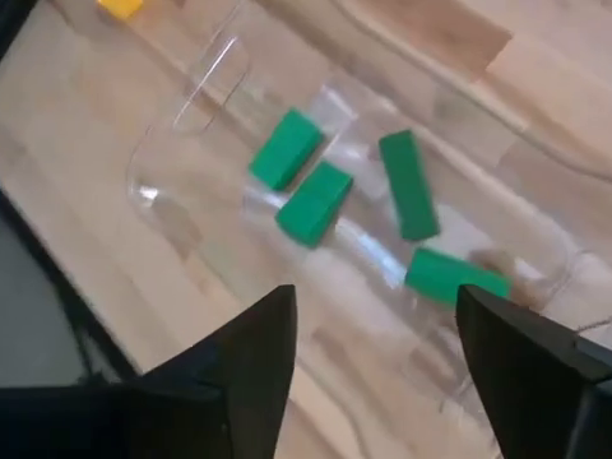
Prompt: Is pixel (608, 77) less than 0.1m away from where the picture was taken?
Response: Nope.

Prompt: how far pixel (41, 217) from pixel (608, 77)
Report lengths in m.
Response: The Euclidean distance from pixel (41, 217) to pixel (608, 77) measures 0.526m.

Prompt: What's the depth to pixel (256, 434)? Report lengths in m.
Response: Seen from the camera, pixel (256, 434) lies at a depth of 0.074m.

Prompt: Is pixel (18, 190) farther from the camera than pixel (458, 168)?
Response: Yep.

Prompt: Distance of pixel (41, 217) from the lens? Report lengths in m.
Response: The scene depth at pixel (41, 217) is 0.462m.

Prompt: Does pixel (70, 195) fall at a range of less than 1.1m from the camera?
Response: Yep.

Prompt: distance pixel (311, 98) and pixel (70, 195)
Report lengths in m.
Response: Measured point to point, pixel (311, 98) and pixel (70, 195) are 0.276m apart.

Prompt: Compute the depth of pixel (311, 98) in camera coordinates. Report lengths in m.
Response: From the viewpoint of this photo, pixel (311, 98) is 0.340m away.

